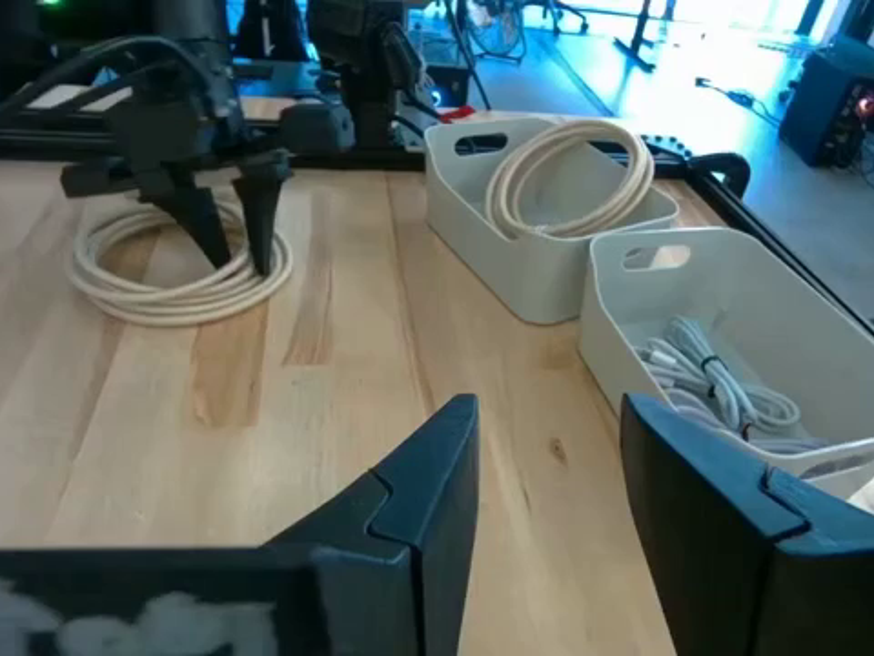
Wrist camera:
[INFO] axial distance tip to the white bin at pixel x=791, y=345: 10.9 inches
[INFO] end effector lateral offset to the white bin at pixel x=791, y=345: right 7.2 inches
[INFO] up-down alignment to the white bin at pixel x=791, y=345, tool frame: down 3.9 inches
